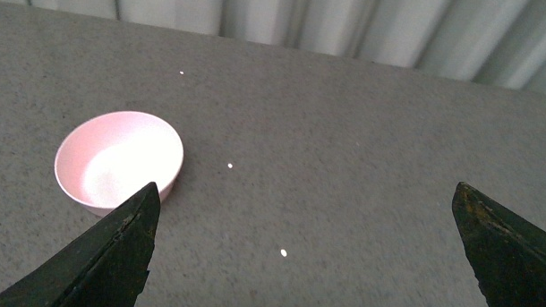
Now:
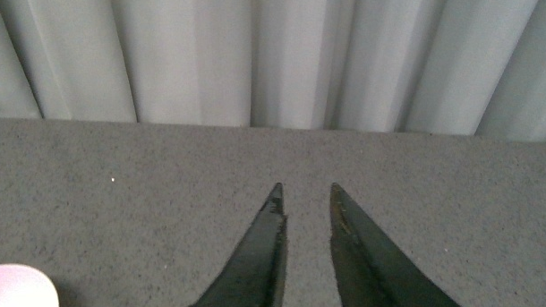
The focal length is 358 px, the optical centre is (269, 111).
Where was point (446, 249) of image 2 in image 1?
[357, 143]
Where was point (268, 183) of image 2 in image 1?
[226, 80]
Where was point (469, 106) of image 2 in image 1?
[408, 42]
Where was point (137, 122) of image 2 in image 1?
[117, 19]
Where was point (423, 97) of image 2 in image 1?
[373, 30]
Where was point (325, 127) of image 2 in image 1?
[284, 45]
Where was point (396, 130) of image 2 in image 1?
[346, 56]
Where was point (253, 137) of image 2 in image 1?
[220, 45]
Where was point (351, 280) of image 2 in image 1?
on the gripper
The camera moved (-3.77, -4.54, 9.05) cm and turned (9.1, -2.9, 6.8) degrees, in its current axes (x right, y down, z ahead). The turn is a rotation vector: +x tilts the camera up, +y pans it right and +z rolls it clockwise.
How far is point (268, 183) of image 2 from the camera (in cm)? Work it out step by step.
Match in image 1: (226, 80)
Lens distortion: small
Corrected for the turn = (226, 80) rotated by (-9.1, 2.9, -6.8) degrees = (244, 141)
Parallax in y = 141 - 183 = -42 px
Pixels from centre = 141 - 111 = 30 px
Depth = (focal length * move down - pixels from centre * move ahead) / parallax = (358 * (-4.54) - 30 * 9.05) / (-42) = (-1625.32 - 271.5) / (-42) = -1896.82 / (-42) = 45.2 cm
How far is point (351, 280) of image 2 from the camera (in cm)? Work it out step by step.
Match in image 1: it moves with the camera, so can't triangulate
Estimated depth ≈ 8.0 cm
